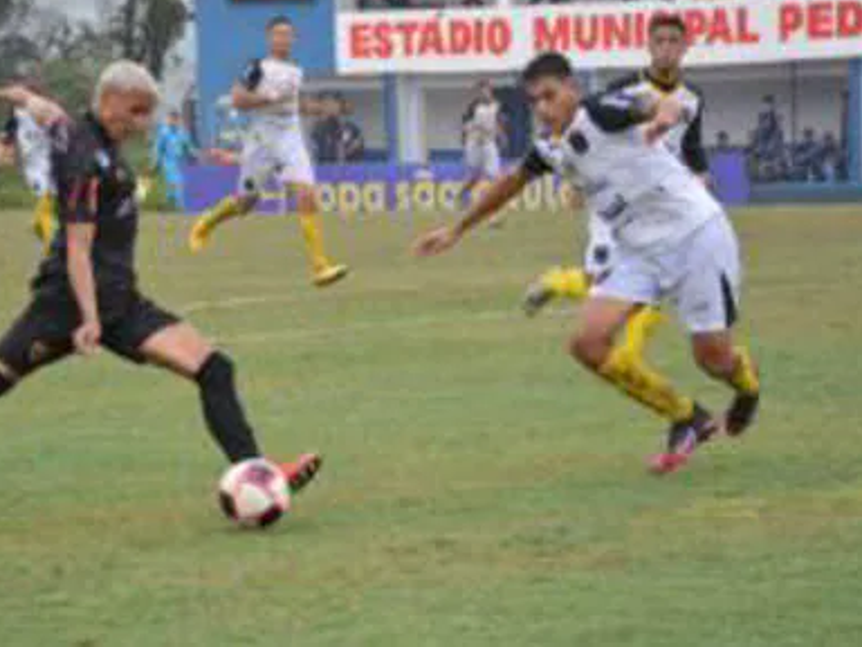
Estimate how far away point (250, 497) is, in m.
9.625
